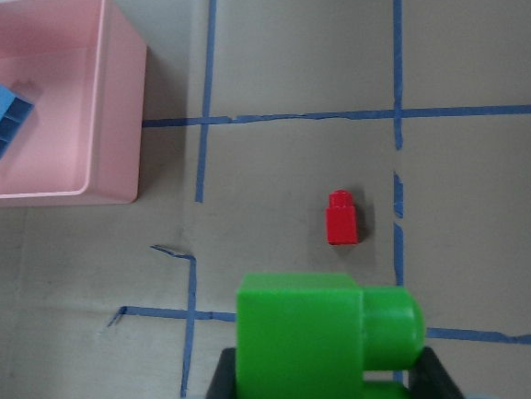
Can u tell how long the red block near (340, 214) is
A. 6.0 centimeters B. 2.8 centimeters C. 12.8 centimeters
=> A
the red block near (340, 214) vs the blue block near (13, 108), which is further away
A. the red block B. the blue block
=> B
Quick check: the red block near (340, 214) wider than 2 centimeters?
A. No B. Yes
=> B
